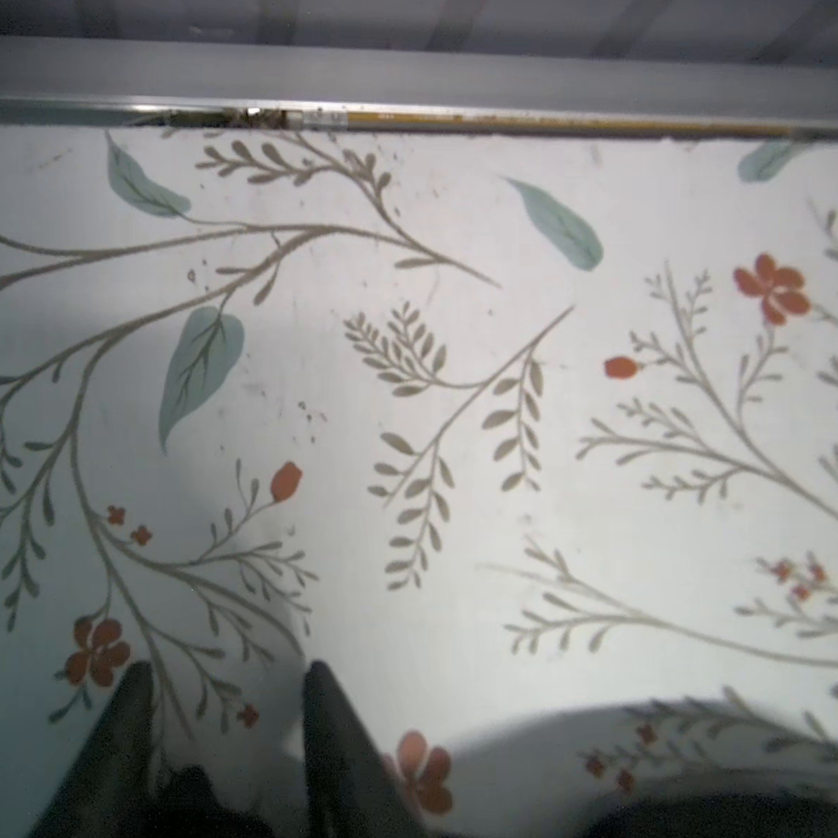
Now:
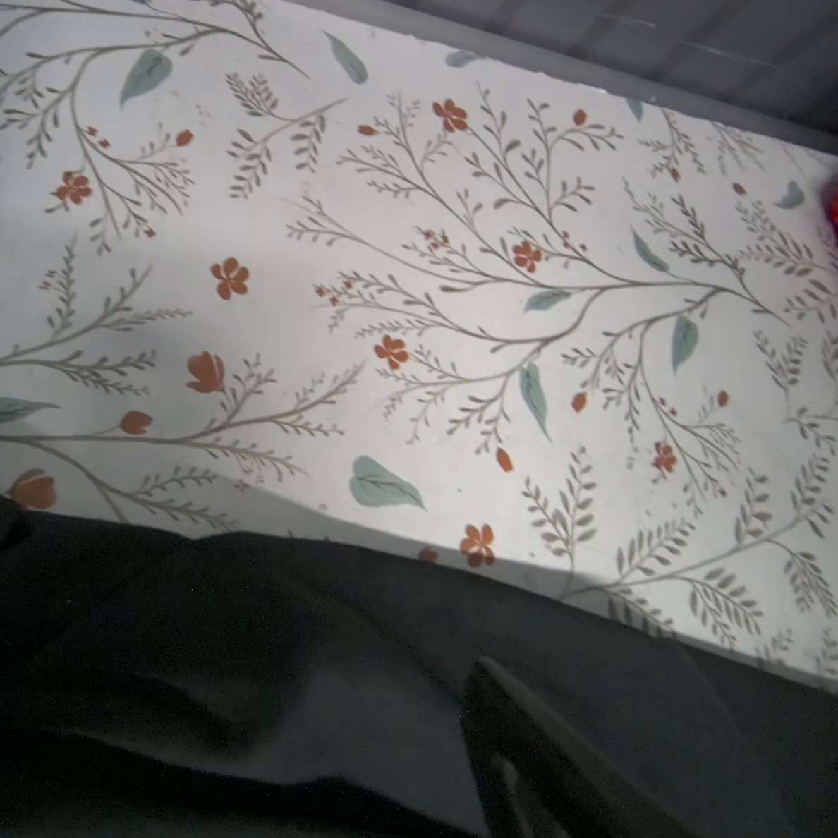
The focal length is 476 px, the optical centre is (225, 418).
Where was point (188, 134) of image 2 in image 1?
[292, 471]
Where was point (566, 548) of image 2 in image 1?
out of view
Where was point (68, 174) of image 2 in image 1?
[82, 624]
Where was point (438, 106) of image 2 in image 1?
[745, 276]
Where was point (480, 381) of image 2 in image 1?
out of view
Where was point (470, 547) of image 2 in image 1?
out of view
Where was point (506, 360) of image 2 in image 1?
out of view
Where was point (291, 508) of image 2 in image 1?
out of view
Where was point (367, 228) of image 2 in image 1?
[661, 588]
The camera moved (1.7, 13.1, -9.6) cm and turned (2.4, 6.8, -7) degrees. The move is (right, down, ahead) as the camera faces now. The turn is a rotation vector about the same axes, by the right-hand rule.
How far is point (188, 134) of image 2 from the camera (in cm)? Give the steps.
Match in image 1: (292, 471)
Lens distortion: small, but non-square pixels can throw off triangulation
Estimated depth ~ 20.5 cm
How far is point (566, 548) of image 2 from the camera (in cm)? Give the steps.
Match in image 1: out of view, so can't triangulate
Estimated depth ~ 19.8 cm
